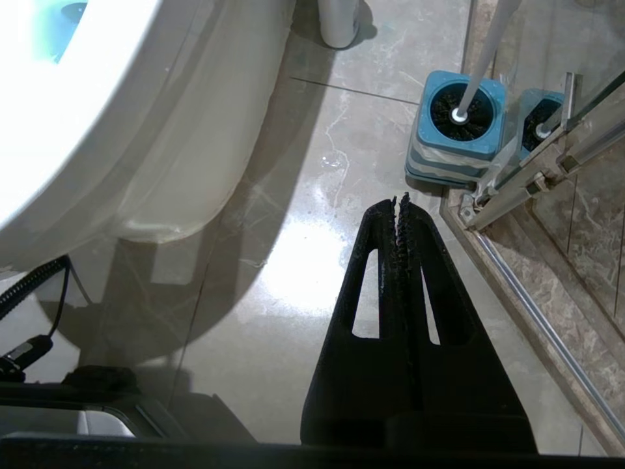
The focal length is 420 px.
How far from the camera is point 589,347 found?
55.5cm

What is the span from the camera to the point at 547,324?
1.852 ft

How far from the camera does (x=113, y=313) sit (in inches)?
26.03

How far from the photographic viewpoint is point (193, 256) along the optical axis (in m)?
0.67

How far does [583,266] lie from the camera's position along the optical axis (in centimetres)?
59.7

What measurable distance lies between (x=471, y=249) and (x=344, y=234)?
19.7cm

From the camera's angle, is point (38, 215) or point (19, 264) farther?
point (19, 264)

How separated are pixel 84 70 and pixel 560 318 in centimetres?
61.5

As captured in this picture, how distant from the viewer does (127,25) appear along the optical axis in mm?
289

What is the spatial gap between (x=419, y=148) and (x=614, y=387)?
0.43m

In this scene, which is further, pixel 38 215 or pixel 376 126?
pixel 376 126

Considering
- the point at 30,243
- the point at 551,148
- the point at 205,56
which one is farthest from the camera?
the point at 205,56

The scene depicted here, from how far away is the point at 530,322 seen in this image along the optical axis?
0.57 m

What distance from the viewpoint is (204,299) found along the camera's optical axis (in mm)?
656

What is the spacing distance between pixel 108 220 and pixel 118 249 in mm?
308

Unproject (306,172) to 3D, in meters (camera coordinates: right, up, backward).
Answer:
(-0.010, 0.099, -0.681)

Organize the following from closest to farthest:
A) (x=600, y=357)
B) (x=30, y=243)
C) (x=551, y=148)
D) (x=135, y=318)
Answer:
(x=30, y=243) < (x=551, y=148) < (x=600, y=357) < (x=135, y=318)

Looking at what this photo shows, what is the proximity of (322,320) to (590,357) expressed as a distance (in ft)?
1.27

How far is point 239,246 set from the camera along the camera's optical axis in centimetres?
66.7

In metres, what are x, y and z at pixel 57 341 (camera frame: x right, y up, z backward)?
(-0.378, -0.160, -0.657)

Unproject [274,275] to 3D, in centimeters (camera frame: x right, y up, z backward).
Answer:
(-5.8, -6.4, -65.6)

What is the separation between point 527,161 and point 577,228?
0.993 ft
